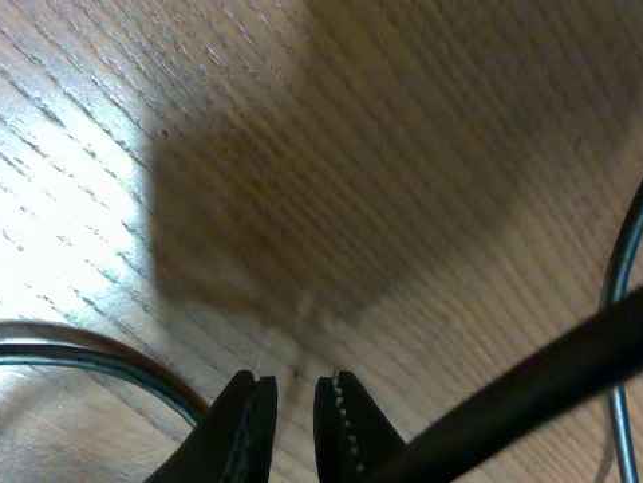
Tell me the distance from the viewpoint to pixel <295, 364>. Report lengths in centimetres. 11.7 centimeters
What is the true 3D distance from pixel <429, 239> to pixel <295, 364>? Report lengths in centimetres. 4.8 centimeters
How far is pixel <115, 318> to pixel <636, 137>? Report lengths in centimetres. 13.6 centimeters
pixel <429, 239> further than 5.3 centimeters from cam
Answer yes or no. Yes
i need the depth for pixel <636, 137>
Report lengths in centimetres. 11.3 centimeters
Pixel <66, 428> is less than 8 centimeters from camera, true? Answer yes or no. No
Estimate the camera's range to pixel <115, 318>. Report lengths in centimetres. 10.0 centimeters
